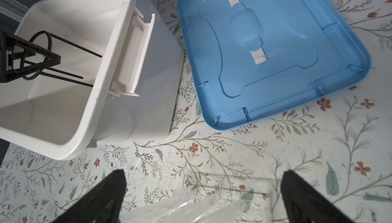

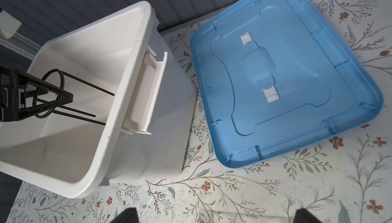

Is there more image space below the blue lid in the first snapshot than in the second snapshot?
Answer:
yes
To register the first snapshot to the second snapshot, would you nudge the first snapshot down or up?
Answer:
down
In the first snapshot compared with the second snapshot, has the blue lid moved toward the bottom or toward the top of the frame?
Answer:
toward the top
